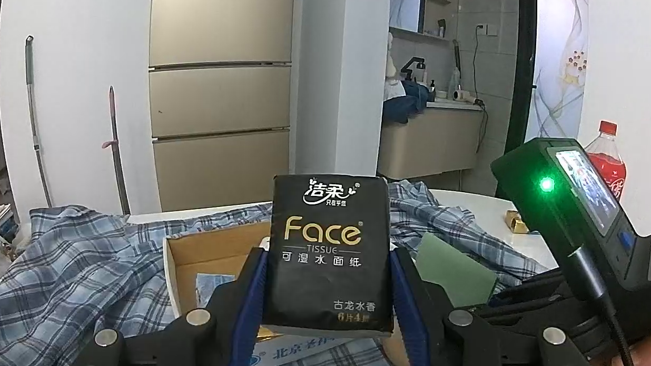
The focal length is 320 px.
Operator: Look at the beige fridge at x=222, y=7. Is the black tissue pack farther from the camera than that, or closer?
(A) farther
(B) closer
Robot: B
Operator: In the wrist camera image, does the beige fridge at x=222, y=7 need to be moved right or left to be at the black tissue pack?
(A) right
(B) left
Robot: A
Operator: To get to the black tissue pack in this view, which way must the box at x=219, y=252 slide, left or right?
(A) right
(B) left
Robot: A
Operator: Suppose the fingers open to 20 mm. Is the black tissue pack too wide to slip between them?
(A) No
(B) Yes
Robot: B
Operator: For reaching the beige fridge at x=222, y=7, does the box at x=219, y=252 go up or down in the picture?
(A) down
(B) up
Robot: B
